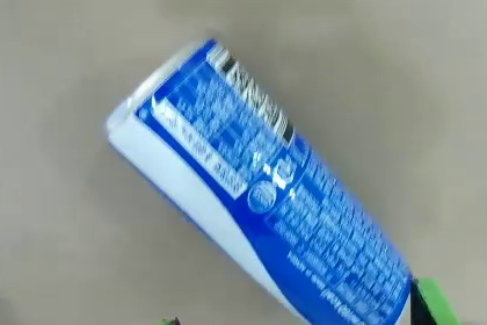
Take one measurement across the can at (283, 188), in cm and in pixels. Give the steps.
Physical size ≈ 4.7 cm
Opposite edges: (223, 249), (317, 155)
Size in the image = √((317 − 223)² + (249 − 155)²) = 133 px
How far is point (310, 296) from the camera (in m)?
0.149
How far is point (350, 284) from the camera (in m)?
0.152
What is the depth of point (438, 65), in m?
0.175
